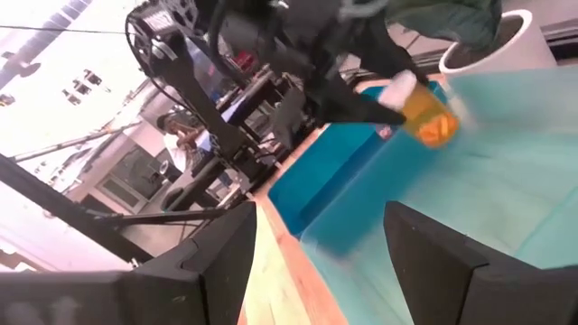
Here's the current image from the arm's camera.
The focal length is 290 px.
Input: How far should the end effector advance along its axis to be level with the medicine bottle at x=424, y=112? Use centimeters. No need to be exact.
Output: 16 cm.
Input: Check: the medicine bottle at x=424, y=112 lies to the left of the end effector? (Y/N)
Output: N.
